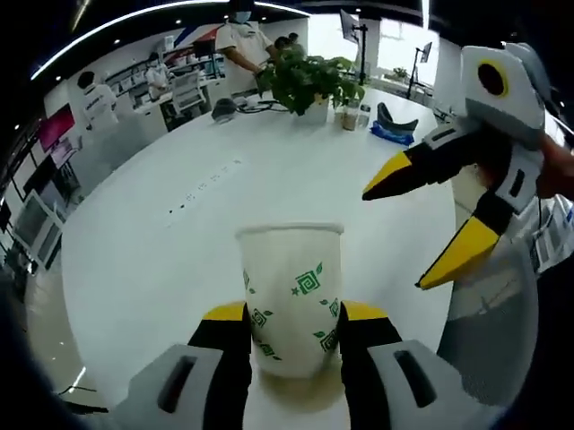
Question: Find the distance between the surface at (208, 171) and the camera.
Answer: 49.4cm

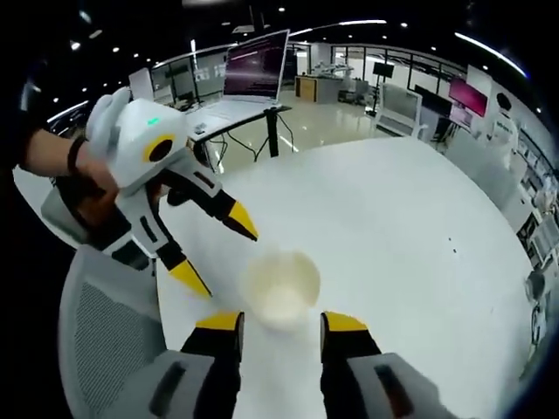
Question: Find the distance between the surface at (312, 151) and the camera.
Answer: 56.2cm

